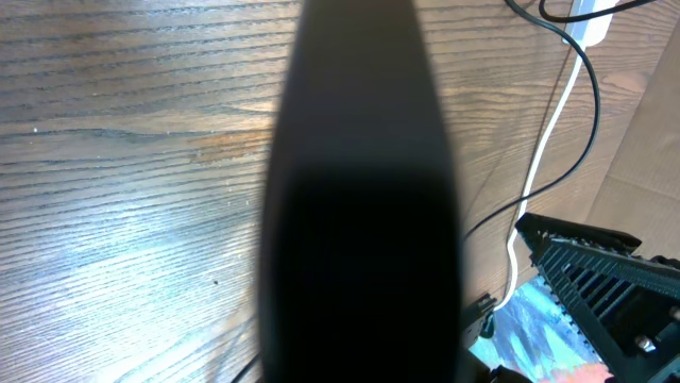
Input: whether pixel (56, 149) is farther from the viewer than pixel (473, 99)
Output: no
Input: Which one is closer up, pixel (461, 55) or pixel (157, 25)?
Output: pixel (157, 25)
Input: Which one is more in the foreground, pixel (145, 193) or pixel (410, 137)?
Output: pixel (145, 193)
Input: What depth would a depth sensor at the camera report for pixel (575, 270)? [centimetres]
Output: 18.1 cm
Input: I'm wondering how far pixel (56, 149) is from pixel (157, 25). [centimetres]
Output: 7.6 cm
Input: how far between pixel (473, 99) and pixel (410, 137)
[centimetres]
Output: 9.0 cm
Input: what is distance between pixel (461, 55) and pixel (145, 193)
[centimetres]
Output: 27.4 cm
